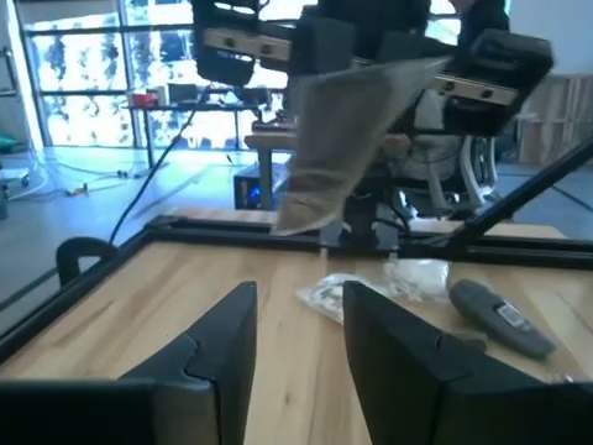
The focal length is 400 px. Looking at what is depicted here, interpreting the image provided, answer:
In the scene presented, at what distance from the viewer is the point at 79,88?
14.380ft

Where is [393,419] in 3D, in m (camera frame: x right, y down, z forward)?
(0.018, 0.037, 0.076)

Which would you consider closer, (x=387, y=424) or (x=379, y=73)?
(x=387, y=424)

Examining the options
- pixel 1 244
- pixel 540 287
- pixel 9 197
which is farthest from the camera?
pixel 9 197

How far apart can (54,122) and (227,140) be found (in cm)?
211.0

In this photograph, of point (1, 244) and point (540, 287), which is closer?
point (540, 287)

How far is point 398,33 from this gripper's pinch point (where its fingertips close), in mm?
149

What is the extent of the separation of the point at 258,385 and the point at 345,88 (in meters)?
0.299

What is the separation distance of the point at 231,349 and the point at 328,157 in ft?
0.417

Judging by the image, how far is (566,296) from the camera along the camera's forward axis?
1.773 ft

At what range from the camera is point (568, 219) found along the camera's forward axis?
3018 mm

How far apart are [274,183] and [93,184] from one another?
116.10 inches

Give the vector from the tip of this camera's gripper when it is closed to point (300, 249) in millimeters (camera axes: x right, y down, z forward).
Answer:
(3, 24, 559)

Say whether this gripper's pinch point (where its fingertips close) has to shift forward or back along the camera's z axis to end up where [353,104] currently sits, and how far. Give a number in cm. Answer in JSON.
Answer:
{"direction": "forward", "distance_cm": 7.0}

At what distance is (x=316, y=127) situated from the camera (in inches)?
7.09

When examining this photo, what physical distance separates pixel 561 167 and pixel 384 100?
50.8cm

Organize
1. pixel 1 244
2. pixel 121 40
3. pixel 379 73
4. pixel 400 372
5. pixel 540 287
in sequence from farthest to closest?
pixel 121 40 → pixel 1 244 → pixel 540 287 → pixel 379 73 → pixel 400 372

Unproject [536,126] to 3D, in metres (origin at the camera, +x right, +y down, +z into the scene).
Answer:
(2.267, -0.907, 3.929)

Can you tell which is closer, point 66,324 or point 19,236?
point 66,324

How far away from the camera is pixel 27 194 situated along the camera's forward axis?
3788 millimetres

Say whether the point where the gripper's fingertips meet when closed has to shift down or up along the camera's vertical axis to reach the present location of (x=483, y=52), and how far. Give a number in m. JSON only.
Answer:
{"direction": "up", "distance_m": 0.104}

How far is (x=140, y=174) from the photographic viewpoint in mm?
4342

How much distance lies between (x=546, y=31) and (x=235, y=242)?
4.115m

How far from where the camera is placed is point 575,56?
3675mm

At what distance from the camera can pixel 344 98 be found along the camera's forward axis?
179 millimetres

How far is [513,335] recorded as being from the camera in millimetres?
427

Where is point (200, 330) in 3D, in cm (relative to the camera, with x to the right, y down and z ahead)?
(-1.8, 2.0, 7.3)
